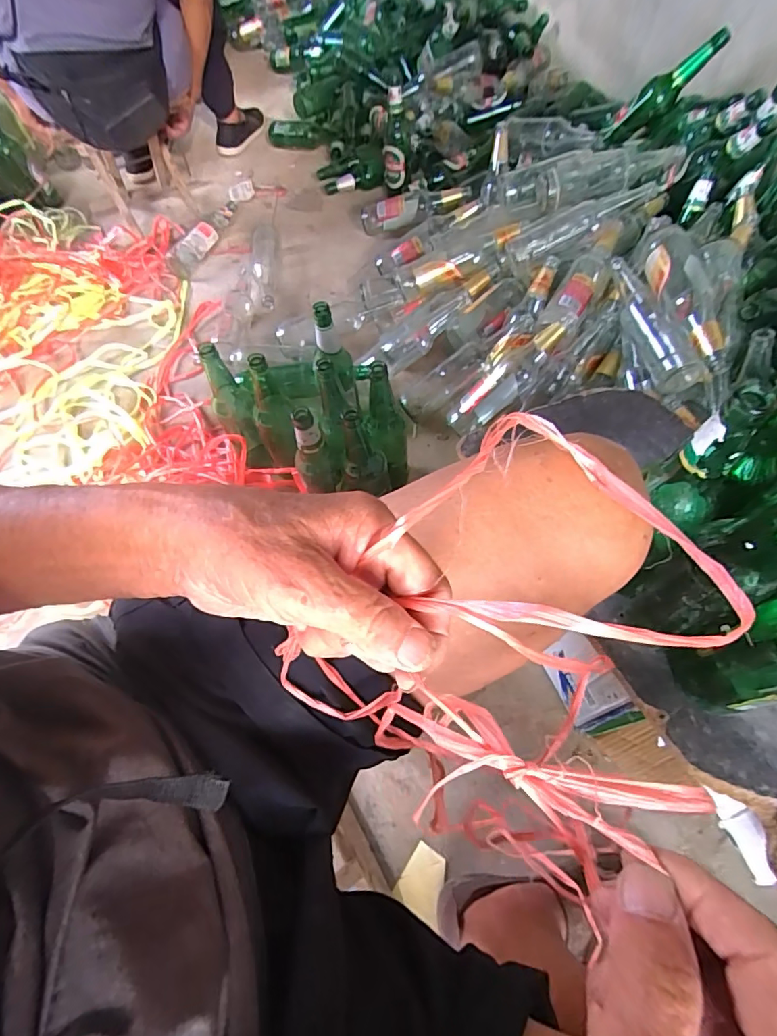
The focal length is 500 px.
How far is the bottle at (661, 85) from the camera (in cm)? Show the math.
Opposite edges: (610, 144), (727, 27)
True size ~ 34.0 cm
Size in the image = sqrt((727 - 610)**2 + (144 - 27)**2) = 165 px
Depth = focal length * true size / size in the image = 500 * 34.0 / 165 = 103.0 cm
